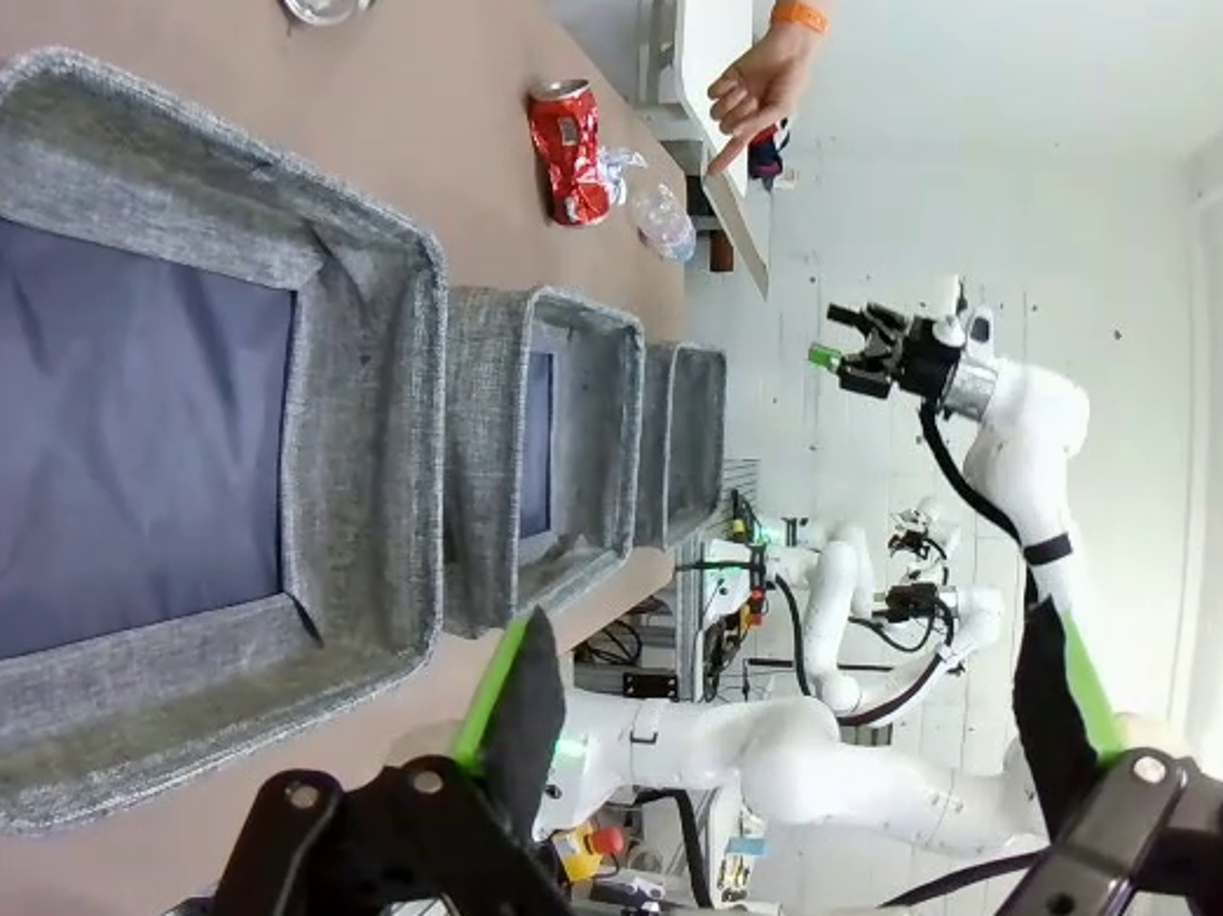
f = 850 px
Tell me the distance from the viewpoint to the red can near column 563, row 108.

around 67.1 cm

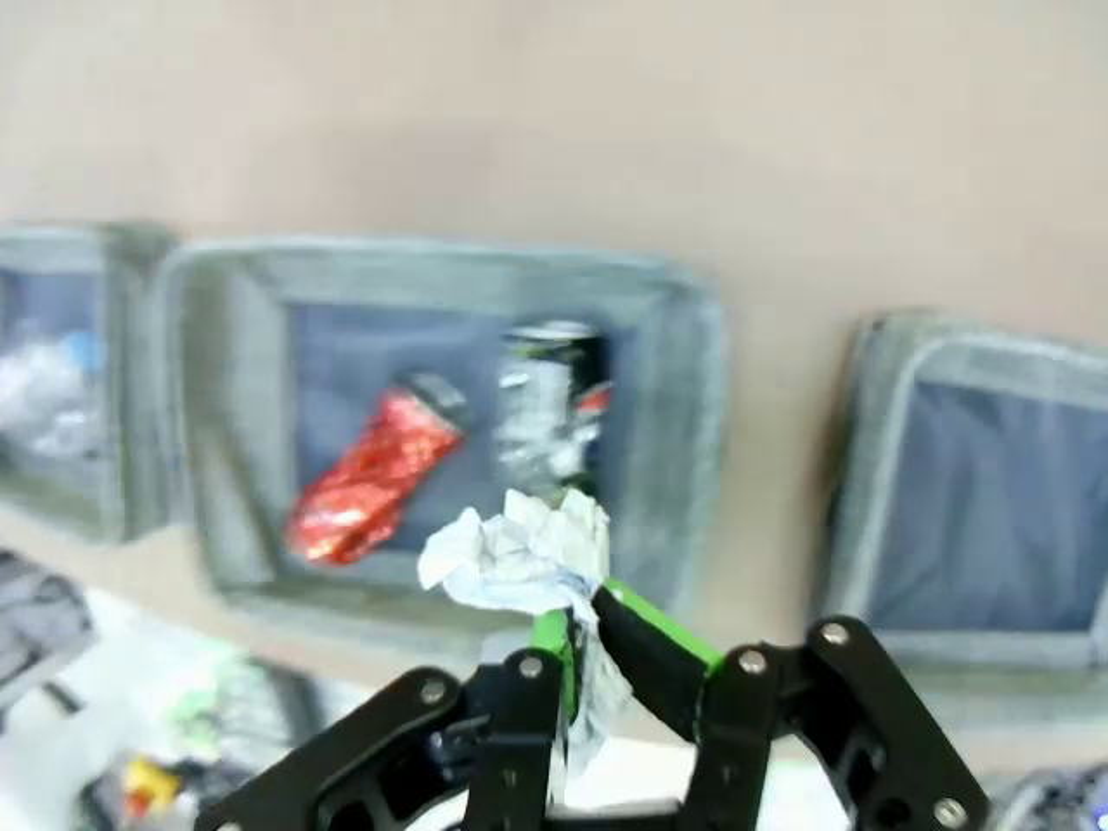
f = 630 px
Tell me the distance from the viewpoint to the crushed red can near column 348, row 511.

around 35.0 cm

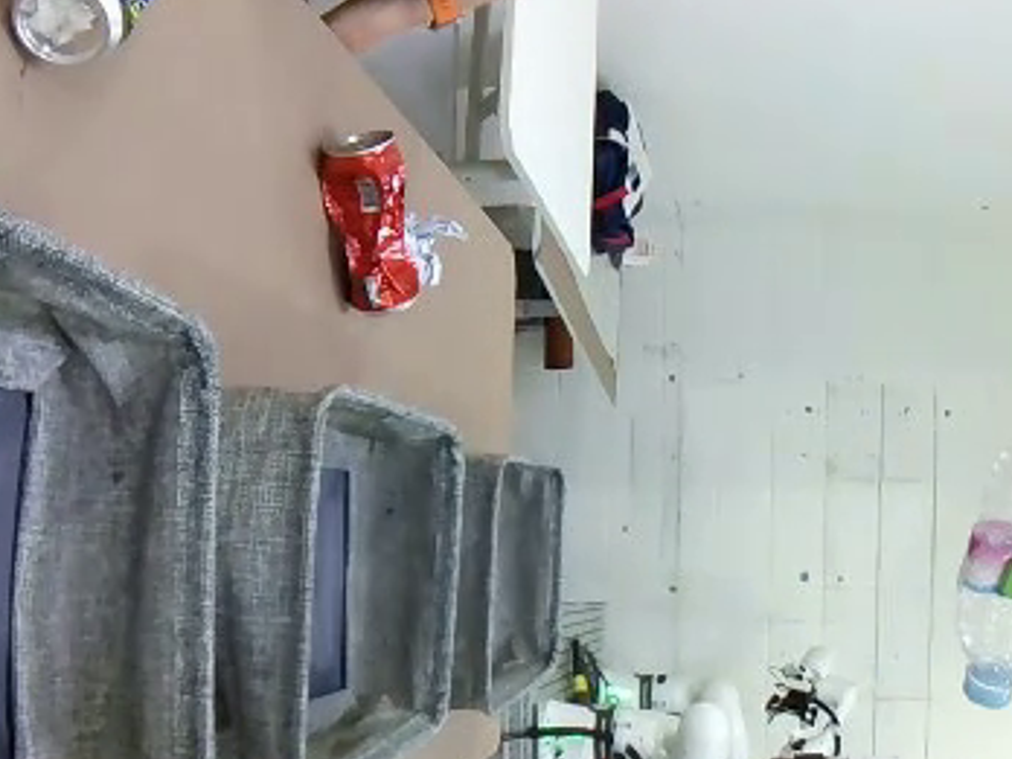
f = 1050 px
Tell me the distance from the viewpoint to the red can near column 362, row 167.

around 67.2 cm

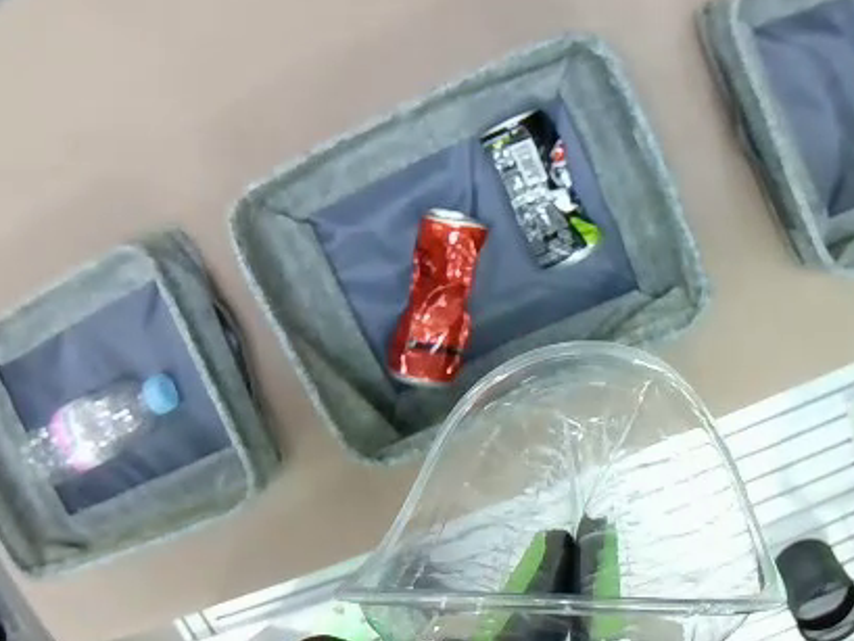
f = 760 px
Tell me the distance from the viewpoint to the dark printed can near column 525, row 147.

around 50.4 cm

